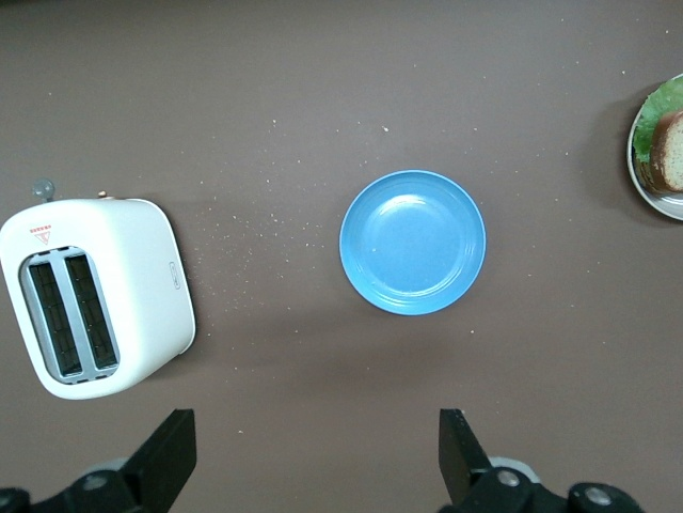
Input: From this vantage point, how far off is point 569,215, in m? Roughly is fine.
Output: 0.57 m, roughly.
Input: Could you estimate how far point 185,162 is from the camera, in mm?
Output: Point 185,162 sits about 583 mm away.
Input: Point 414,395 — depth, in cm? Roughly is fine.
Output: Looks like 61 cm.
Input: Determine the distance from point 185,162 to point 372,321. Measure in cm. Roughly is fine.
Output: Around 35 cm, point to point.
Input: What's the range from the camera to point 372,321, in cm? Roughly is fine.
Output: Point 372,321 sits about 60 cm away.
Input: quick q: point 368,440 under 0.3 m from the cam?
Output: no
